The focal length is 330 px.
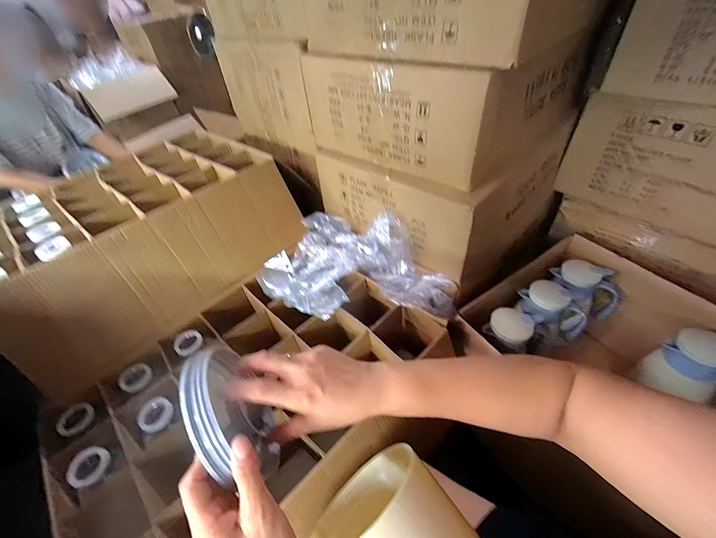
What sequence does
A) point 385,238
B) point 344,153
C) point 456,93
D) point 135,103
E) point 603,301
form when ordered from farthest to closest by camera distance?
1. point 135,103
2. point 603,301
3. point 344,153
4. point 385,238
5. point 456,93

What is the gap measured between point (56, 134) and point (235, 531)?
58.64 inches

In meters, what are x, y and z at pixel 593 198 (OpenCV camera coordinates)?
(0.676, -0.202, 0.944)

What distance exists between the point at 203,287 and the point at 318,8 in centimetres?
63.0

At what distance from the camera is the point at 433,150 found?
2.085 feet

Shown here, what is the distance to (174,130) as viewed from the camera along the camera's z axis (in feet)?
5.493

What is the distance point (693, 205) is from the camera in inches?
32.13

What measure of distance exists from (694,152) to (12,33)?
1941 mm

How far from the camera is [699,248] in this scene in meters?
0.817

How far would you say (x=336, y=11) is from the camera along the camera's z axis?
604 mm

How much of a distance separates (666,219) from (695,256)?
11.6cm

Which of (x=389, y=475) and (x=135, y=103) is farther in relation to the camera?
(x=135, y=103)

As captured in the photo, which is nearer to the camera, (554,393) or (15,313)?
(554,393)

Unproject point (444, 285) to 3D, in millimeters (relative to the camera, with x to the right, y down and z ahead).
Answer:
(198, 37, 750)

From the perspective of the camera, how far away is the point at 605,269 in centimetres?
85.7

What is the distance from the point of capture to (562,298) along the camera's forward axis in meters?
0.804

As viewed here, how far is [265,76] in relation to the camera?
3.005 feet

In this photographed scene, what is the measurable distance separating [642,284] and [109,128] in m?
2.547

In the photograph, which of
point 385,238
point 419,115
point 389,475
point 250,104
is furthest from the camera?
point 250,104

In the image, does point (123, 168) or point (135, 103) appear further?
point (135, 103)

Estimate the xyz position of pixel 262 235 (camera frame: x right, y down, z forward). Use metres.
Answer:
(-0.248, -0.088, 0.858)

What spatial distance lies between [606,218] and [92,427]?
1.325 m

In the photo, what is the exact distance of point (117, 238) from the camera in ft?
2.193
